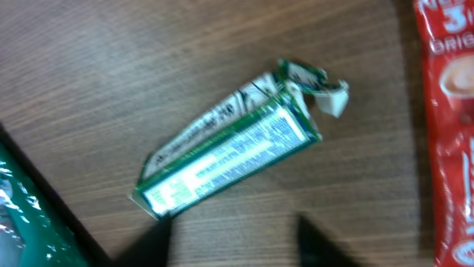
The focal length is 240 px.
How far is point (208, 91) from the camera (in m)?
0.134
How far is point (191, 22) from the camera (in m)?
0.126
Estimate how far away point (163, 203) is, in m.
0.121
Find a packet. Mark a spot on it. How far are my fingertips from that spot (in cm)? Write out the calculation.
Where the fingertips would meet: pixel (234, 221), depth ≈ 9.5 cm
Packet: pixel (257, 127), depth ≈ 9.9 cm
Forward = object depth − fingertip depth = 9.9 − 9.5 = 0.4 cm
Right of the fingertips ≈ 0.9 cm
Down from the fingertips ≈ -3.7 cm
Distance = √(forward² + right² + down²) = √(0.4² + 0.9² + (-3.7)²) = 3.8 cm
